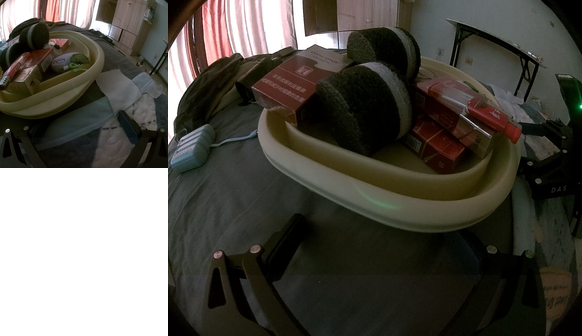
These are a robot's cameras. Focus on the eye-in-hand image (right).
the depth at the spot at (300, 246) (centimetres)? 9.6 cm
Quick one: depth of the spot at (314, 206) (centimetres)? 11.1 cm
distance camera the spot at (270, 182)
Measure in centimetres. 12.2 cm
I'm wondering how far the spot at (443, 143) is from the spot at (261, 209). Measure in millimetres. 153 mm
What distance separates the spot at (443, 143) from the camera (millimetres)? 100 mm
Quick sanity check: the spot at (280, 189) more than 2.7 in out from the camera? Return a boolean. True
